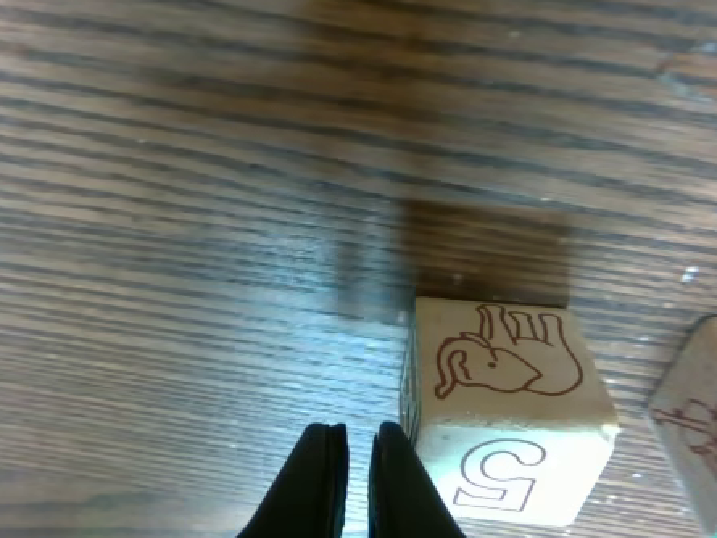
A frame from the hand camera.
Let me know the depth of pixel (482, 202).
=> 3.6 inches.
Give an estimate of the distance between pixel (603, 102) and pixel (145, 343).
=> 4.0 inches.
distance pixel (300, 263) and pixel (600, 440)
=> 2.4 inches.
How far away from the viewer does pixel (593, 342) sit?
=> 4.3 inches.
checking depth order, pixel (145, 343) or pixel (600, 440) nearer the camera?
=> Pixel (600, 440).
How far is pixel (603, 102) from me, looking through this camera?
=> 3.2 inches.
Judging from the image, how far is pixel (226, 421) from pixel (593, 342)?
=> 3.4 inches.
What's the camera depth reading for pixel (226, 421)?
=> 5.1 inches.
